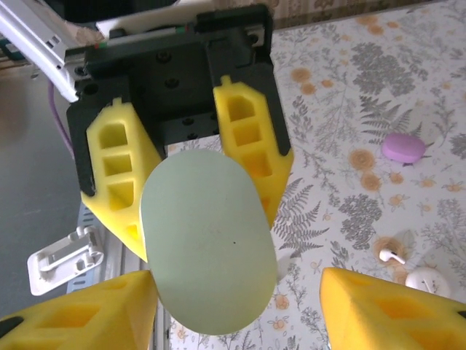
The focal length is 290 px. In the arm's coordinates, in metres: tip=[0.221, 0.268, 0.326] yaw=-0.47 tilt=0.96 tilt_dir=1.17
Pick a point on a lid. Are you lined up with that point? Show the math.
Lid: at (207, 249)
Spot straight below the gripper: (238, 283)
Offset right in the picture ≈ -0.009 m
Offset up in the picture ≈ 0.009 m
Picture right, in the arm's axes = (cos(yaw), sin(yaw)) = (cos(-0.47), sin(-0.47)) = (0.892, -0.453)
Picture up, in the arm's axes = (-sin(yaw), cos(yaw)) = (0.453, 0.892)
Move = offset right * picture right + offset up * picture up = -0.009 * (0.892, -0.453) + 0.009 * (0.453, 0.892) = (-0.004, 0.012) m
Goal = tip + move = (0.221, 0.268) + (-0.004, 0.012) = (0.217, 0.280) m
Length of the move = sqrt((-0.004)^2 + 0.012^2) = 0.013 m
Lined up (within 0.02 m)? 0.013 < 0.02, so yes
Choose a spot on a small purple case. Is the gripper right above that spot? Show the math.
Small purple case: at (404, 148)
Spot straight below the gripper: (238, 283)
Offset right in the picture ≈ 0.232 m
Offset up in the picture ≈ 0.229 m
Picture right, in the arm's axes = (cos(yaw), sin(yaw)) = (cos(-0.47), sin(-0.47)) = (0.892, -0.453)
Picture up, in the arm's axes = (-sin(yaw), cos(yaw)) = (0.453, 0.892)
Move = offset right * picture right + offset up * picture up = 0.232 * (0.892, -0.453) + 0.229 * (0.453, 0.892) = (0.311, 0.099) m
Goal = tip + move = (0.221, 0.268) + (0.311, 0.099) = (0.532, 0.367) m
Length of the move = sqrt(0.311^2 + 0.099^2) = 0.326 m
Lined up (within 0.02 m)? 0.326 >= 0.02, so no
